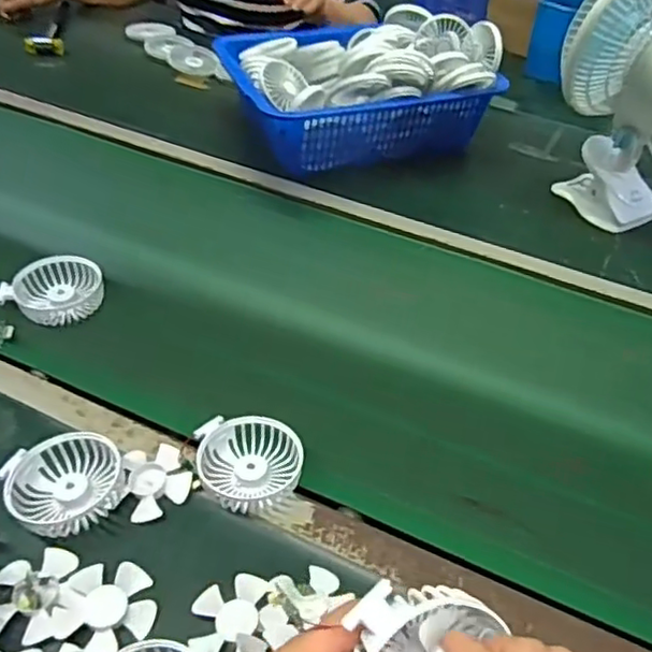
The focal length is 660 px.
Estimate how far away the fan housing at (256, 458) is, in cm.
58.6
